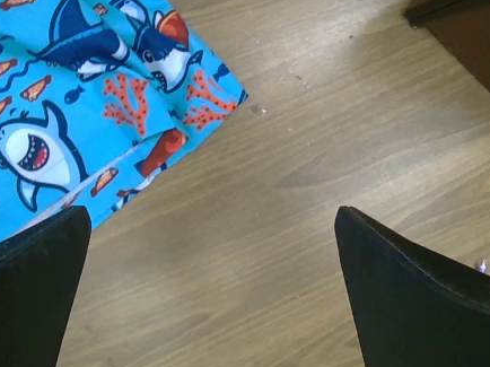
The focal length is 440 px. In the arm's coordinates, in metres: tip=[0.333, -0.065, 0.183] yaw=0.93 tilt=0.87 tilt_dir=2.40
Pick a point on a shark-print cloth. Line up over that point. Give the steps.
Shark-print cloth: pixel (37, 87)
Going straight down, the gripper lands at: (191, 185)
Error right in the picture ≈ -0.102 m
Error up in the picture ≈ 0.066 m
Picture right, in the arm's axes = (cos(yaw), sin(yaw)) = (cos(0.93), sin(0.93)) = (0.598, 0.802)
Picture up, in the arm's axes = (-sin(yaw), cos(yaw)) = (-0.802, 0.598)
Move = error right × picture right + error up × picture up = -0.102 × (0.598, 0.802) + 0.066 × (-0.802, 0.598) = (-0.114, -0.042) m
New position = tip + move = (0.333, -0.065) + (-0.114, -0.042) = (0.219, -0.107) m
Distance to move = √((-0.114)² + (-0.042)²) = 0.121 m
Already lined up (within 0.02 m)? 0.121 ≥ 0.02, so no
